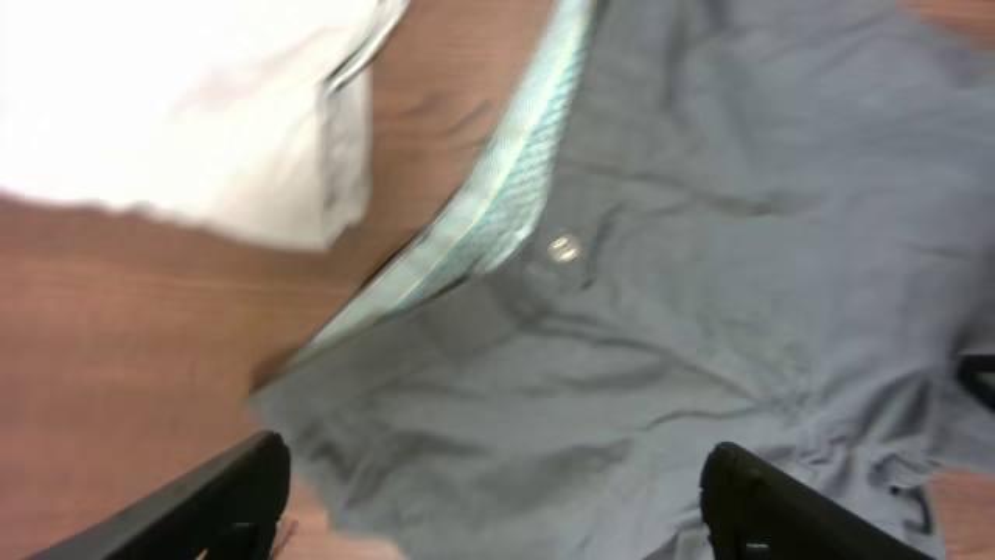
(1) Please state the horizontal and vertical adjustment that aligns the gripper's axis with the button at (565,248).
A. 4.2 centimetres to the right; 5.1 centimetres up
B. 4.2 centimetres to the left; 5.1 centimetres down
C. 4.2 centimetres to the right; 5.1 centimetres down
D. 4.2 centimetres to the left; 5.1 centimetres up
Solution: C. 4.2 centimetres to the right; 5.1 centimetres down
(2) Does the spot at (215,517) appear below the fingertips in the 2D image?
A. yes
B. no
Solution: A. yes
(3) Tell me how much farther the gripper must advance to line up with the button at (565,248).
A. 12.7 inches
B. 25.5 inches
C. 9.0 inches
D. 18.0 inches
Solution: C. 9.0 inches
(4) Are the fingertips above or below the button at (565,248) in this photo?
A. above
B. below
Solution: B. below
